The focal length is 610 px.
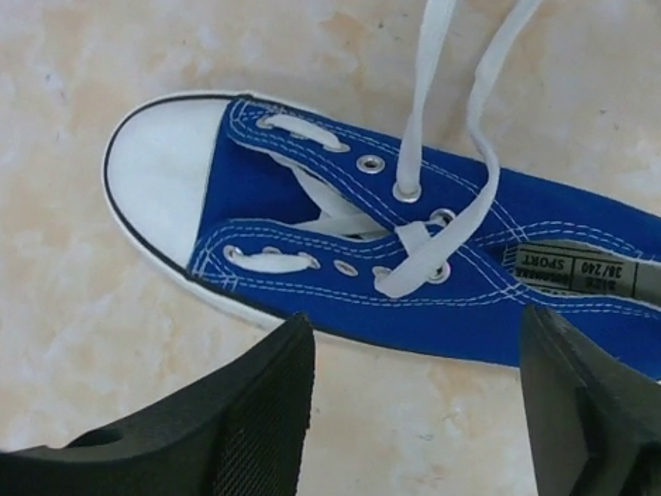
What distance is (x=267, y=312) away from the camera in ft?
0.824

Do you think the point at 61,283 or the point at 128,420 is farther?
the point at 61,283

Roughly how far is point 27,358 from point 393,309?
0.193 m

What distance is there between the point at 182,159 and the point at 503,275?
133 mm

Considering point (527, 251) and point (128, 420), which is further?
point (527, 251)

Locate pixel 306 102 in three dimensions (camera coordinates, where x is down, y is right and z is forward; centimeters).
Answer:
(-6.6, -1.0, 28.0)

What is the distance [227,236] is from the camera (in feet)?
0.787

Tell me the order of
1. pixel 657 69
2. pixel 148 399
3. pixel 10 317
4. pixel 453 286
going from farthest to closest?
1. pixel 10 317
2. pixel 148 399
3. pixel 657 69
4. pixel 453 286

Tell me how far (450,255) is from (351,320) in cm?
6.1

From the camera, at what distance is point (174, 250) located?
0.254m

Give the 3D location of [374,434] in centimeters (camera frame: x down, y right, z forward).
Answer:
(8.1, 2.0, 26.6)

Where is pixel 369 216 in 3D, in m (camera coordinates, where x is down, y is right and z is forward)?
(-0.011, 0.014, 0.204)

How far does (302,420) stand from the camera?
0.131 metres

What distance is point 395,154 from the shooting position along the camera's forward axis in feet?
0.709

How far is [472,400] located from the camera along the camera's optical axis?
255 mm

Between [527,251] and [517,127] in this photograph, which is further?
[517,127]

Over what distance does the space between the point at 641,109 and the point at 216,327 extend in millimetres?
210

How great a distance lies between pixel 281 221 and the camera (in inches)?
9.03

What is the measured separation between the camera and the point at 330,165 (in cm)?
21.5

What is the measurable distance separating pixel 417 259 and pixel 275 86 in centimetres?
13.5

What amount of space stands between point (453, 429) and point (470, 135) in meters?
0.126

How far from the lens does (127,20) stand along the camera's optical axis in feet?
1.005

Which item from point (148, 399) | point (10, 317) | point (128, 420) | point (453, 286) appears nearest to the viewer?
point (128, 420)
